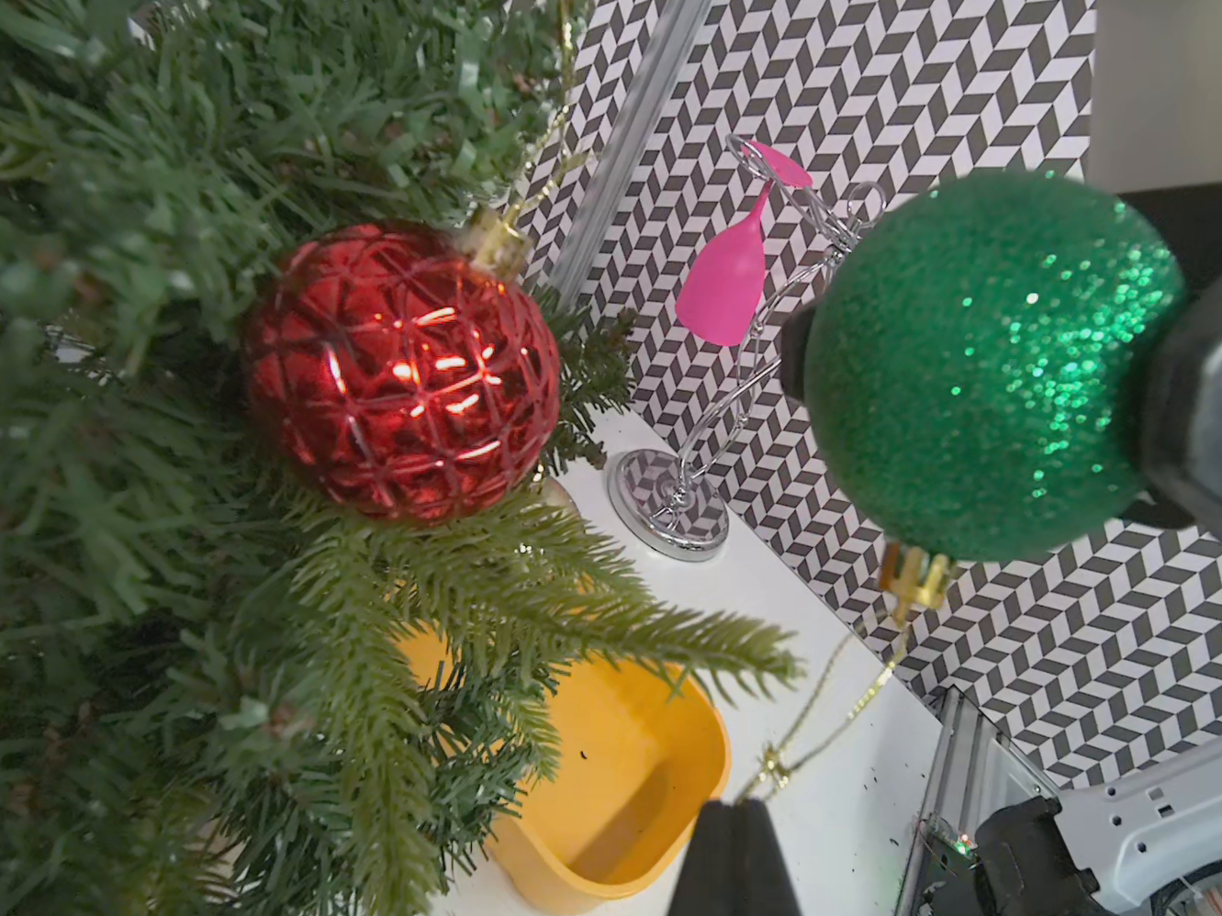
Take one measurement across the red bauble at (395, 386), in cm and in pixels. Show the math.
Real size ≈ 4.6 cm
Edge pixels: (319, 487), (482, 273)
Size in pixels = √((482 − 319)² + (487 − 273)²) = 269 px
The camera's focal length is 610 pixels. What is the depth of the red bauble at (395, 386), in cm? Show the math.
Distance = focal length × real size / size in pixels = 610 × 4.6 / 269 = 10.4 cm
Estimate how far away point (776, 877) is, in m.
0.07
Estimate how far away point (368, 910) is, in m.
0.11
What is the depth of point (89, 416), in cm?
8.9
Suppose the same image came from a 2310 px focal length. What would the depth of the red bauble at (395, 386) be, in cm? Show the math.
Distance = focal length × real size / size in pixels = 2310 × 4.6 / 269 = 39.5 cm
